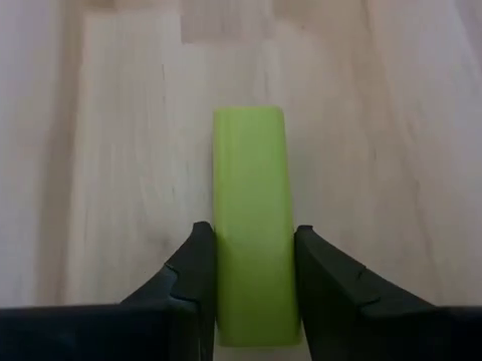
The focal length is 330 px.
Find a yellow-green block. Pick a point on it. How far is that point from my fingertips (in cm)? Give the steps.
Where the fingertips would meet: at (258, 240), depth ≈ 11.0 cm
Yellow-green block: at (258, 316), depth ≈ 8.8 cm
Ahead = object depth − fingertip depth = 8.8 − 11.0 = -2.2 cm
Right of the fingertips ≈ -0.2 cm
Down from the fingertips ≈ 1.7 cm
Straight-line distance = √(ahead² + right² + down²) = √((-2.2)² + (-0.2)² + 1.7²) = 2.8 cm
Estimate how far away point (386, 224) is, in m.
0.124
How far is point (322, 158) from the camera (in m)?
0.131
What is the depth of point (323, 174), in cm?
12.9
